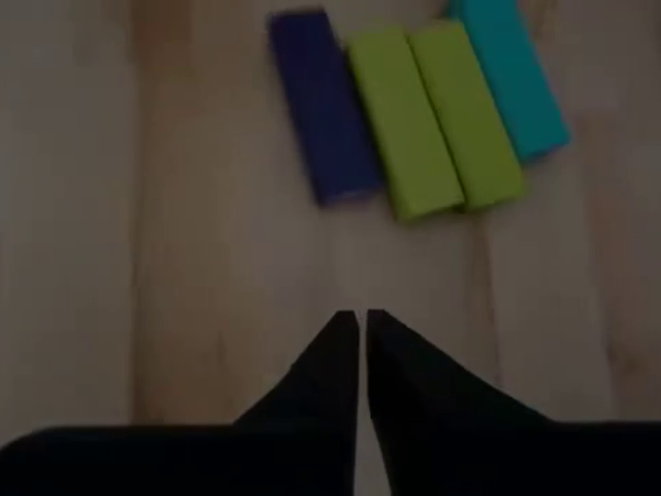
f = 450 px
Could you work out the distance between the surface at (420, 294) and the surface at (18, 218), in centimeters?
Roughly 15.6 cm in a straight line.
Between the surface at (603, 76) and the surface at (22, 241), which is at greater depth?
The surface at (603, 76) is more distant.
Depth comparison between the surface at (339, 334) and the surface at (163, 357): which is farther?
The surface at (163, 357) is the farther one.
Camera distance of the surface at (18, 218), in centimeters?
Roughly 16.3 cm from the viewpoint.
What is the depth value of the surface at (298, 48), in centimeters?
Close to 17.4 cm.
I'm wondering how far the surface at (298, 48) is from the surface at (22, 241). [centimeters]
Approximately 12.7 cm.
